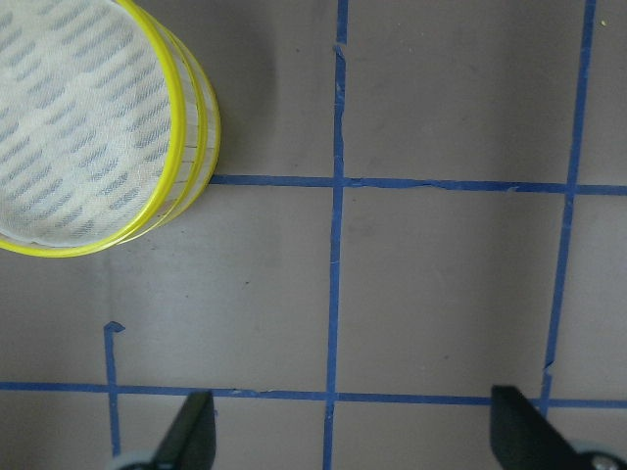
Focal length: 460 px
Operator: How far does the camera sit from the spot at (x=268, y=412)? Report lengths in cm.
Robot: approximately 51 centimetres
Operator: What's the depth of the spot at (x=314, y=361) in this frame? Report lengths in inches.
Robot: approximately 20 inches
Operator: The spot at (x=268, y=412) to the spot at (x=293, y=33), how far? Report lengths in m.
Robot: approximately 0.40 metres
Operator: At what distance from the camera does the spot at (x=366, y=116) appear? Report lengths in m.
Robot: approximately 0.45 metres
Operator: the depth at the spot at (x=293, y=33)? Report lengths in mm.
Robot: approximately 441 millimetres
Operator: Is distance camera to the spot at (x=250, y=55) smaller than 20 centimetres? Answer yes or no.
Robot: no
